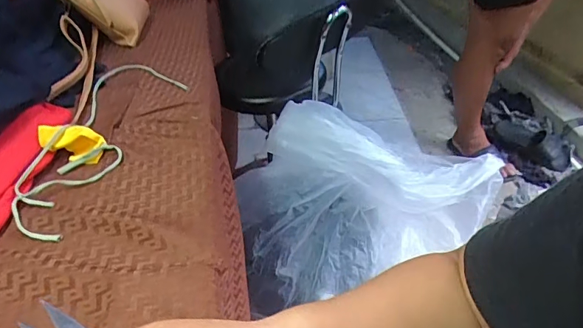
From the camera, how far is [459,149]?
1.796 metres

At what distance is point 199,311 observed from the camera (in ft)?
1.311

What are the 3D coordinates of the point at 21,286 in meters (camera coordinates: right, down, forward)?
(-0.277, 0.125, 0.440)

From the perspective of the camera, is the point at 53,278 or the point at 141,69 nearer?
the point at 53,278

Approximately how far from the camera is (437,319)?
0.903 feet

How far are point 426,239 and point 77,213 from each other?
2.527ft

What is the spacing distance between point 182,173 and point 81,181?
0.433 feet

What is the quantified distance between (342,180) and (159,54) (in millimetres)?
476

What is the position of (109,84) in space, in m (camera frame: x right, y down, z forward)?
(-0.336, -0.146, 0.794)

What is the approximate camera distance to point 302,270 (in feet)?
3.082

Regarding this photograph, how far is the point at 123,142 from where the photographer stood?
25.40 inches

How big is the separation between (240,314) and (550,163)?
138.5 cm

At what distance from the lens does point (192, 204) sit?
0.535 metres

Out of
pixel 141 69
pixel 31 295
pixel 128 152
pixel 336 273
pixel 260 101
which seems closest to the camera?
pixel 31 295

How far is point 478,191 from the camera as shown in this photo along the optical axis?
1.023 meters

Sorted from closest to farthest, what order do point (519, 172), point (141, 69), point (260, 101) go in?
point (141, 69)
point (260, 101)
point (519, 172)

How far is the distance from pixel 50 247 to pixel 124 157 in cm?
16.9

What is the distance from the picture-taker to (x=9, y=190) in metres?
0.536

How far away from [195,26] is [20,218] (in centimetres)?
60.8

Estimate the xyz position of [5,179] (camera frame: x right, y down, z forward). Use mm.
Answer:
(-360, 19, 542)

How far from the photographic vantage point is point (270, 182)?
1001mm

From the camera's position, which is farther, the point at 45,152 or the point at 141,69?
the point at 141,69
